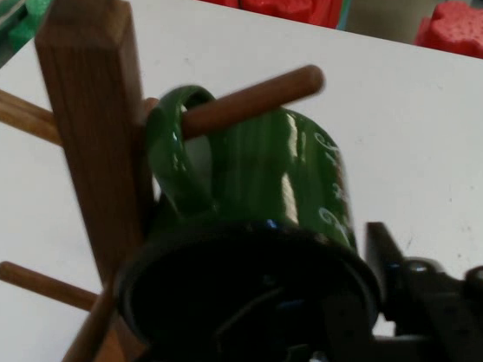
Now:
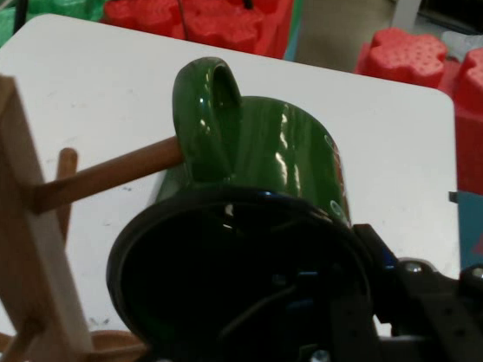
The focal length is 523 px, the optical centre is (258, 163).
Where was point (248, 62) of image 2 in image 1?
[302, 32]
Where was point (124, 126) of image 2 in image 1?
hidden
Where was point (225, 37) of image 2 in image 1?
[279, 7]
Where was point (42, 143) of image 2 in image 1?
hidden
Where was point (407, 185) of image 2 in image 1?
[475, 163]
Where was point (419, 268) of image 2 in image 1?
on the gripper
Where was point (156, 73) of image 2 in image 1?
[211, 41]
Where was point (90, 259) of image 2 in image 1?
hidden
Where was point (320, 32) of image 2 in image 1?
[369, 9]
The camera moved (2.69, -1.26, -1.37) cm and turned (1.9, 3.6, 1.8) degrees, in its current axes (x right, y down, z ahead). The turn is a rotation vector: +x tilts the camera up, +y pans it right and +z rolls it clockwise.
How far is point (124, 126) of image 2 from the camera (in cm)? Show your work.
Match in image 1: hidden, so can't triangulate
Depth ~ 61.6 cm
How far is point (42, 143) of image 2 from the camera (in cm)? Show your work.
Match in image 1: hidden, so can't triangulate
Depth ~ 58.8 cm
